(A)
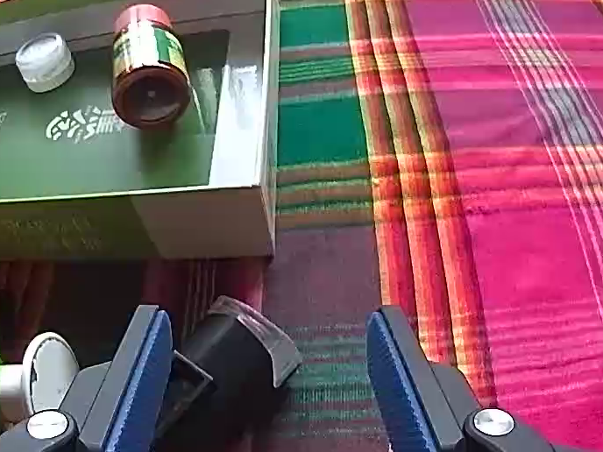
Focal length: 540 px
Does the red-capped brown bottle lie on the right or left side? left
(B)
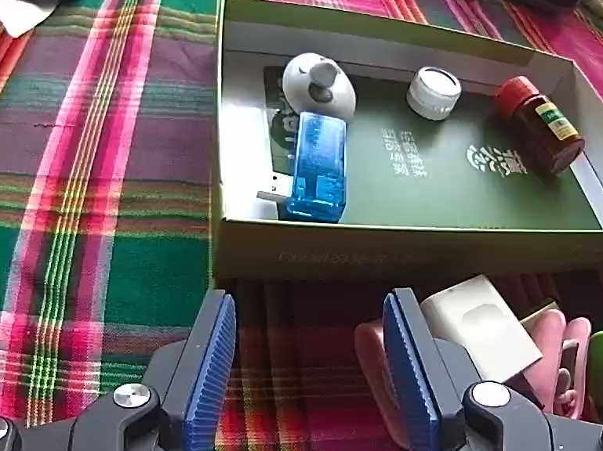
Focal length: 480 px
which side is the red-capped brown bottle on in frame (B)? right
